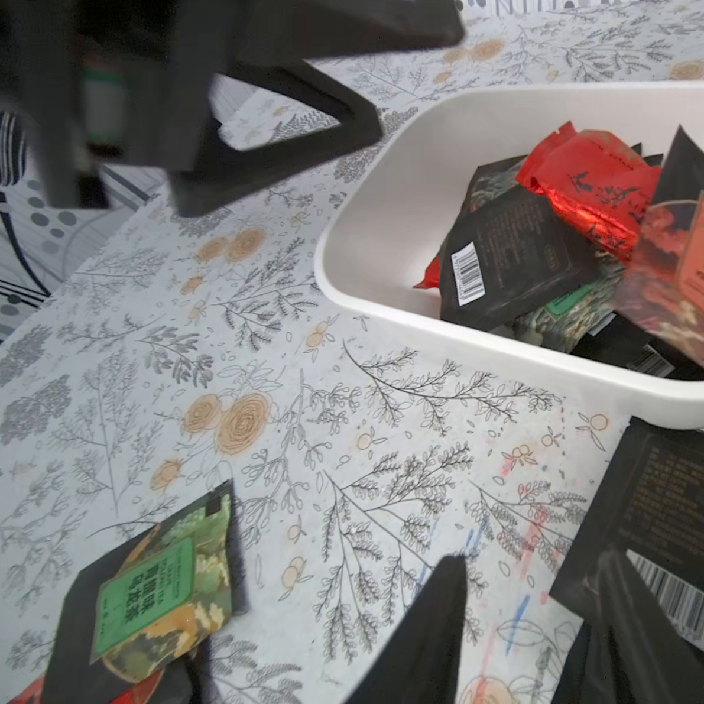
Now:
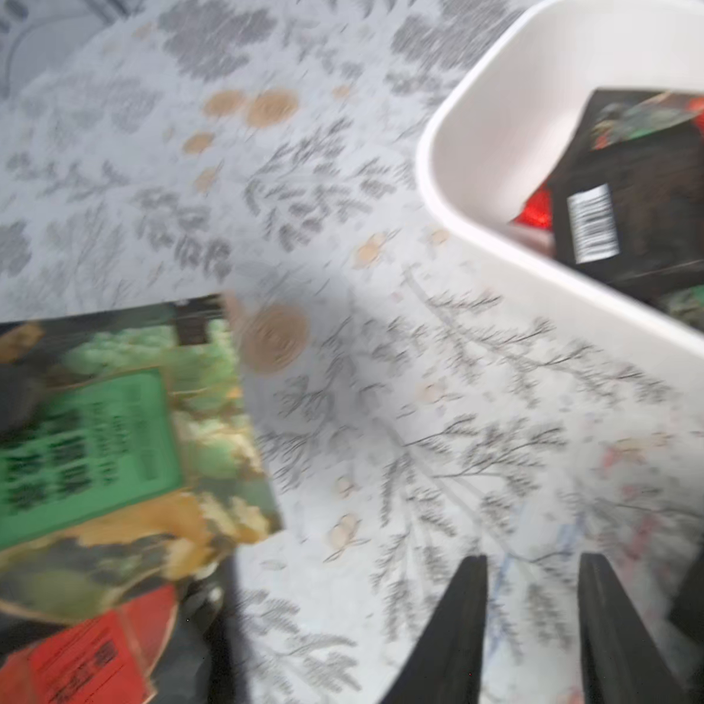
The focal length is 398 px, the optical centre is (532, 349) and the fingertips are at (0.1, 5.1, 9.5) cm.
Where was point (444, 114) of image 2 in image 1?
[334, 222]
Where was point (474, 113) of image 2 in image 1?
[367, 213]
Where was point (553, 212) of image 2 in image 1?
[441, 271]
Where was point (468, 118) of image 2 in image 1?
[361, 219]
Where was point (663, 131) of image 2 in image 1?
[513, 188]
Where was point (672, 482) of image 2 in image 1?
[561, 475]
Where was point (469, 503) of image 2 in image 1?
[392, 528]
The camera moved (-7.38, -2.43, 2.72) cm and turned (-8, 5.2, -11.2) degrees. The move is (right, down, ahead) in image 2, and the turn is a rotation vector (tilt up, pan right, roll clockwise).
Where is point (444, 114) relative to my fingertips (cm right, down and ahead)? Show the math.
In image 1: (334, 222)
Lens distortion: small
With the camera's turn undone = (334, 222) rotated by (8, -5.2, 11.2) degrees = (310, 104)
Shift in x = 310 - 444 = -134 px
Pixels from centre = 310 - 532 = -222 px
Depth = (focal length * move right - pixels from centre * move ahead) / shift = (398 * (-7.38) - (-222) * 2.72) / (-134) = (-2937.24 - (-603.84)) / (-134) = -2333.4 / (-134) = 17.4 cm
Right of the camera ~ -3.8 cm
Down from the camera ~ -9.5 cm
Offset = (right, down, depth) - fingertips = (-3.8, -9.5, 17.4) - (0.1, 5.1, 9.5) = (-3.9, -14.6, 7.9) cm
Would closing now pinch that exact spot? no
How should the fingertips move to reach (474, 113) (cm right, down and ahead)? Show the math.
In image 1: (367, 213)
Lens distortion: small
With the camera's turn undone = (367, 213) rotated by (8, -5.2, 11.2) degrees = (349, 103)
Shift in x = 349 - 474 = -125 px
Pixels from centre = 349 - 532 = -183 px
Depth = (focal length * move right - pixels from centre * move ahead) / shift = (398 * (-7.38) - (-183) * 2.72) / (-125) = (-2937.24 - (-497.76)) / (-125) = -2439.48 / (-125) = 19.5 cm
Right of the camera ~ -2.8 cm
Down from the camera ~ -10.8 cm
Offset = (right, down, depth) - fingertips = (-2.8, -10.8, 19.5) - (0.1, 5.1, 9.5) = (-2.9, -15.9, 10.0) cm
Would closing now pinch that exact spot? no
